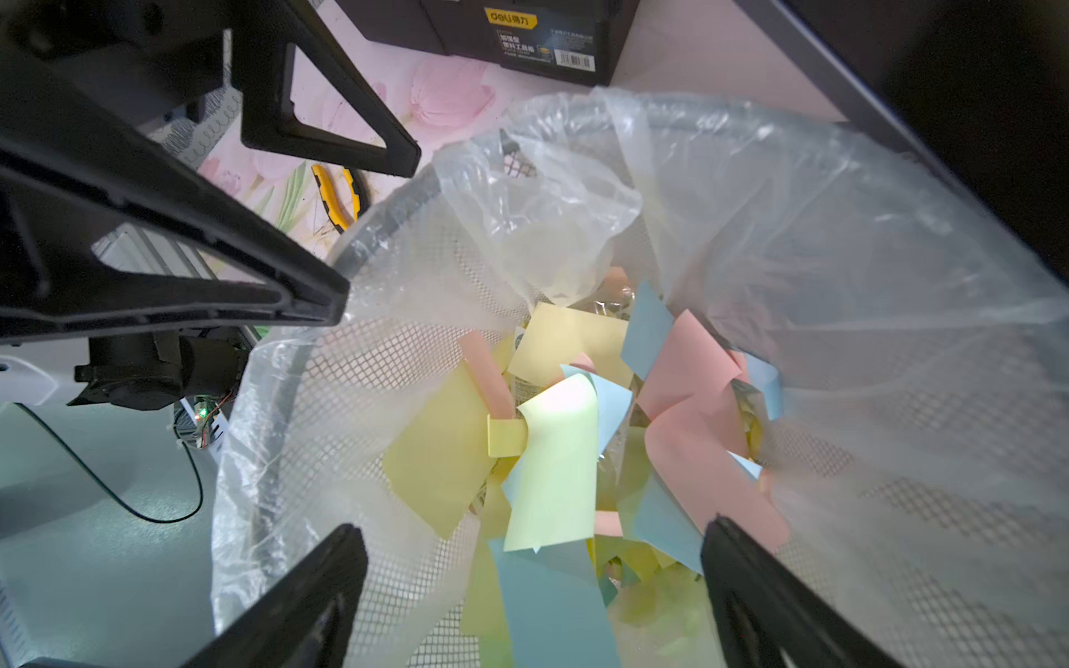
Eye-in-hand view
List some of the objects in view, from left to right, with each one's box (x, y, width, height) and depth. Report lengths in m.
mesh trash bin: [212, 90, 857, 576], 0.121 m
black cardboard box: [337, 0, 302, 86], 0.350 m
yellow paper note: [382, 362, 112, 177], 0.194 m
pink paper note: [458, 330, 57, 90], 0.226 m
yellow paper note: [460, 538, 49, 102], 0.170 m
yellow paper note: [487, 415, 41, 43], 0.207 m
blue paper note: [489, 539, 132, 129], 0.164 m
yellow paper note: [504, 374, 94, 178], 0.167 m
yellow paper note: [508, 303, 126, 84], 0.239 m
blue paper note: [561, 365, 72, 90], 0.172 m
pink paper note: [594, 511, 29, 26], 0.190 m
blue paper note: [621, 281, 53, 100], 0.216 m
blue paper note: [624, 470, 79, 103], 0.179 m
pink paper note: [637, 311, 103, 109], 0.229 m
pink paper note: [646, 399, 144, 153], 0.195 m
blue paper note: [743, 353, 39, 68], 0.209 m

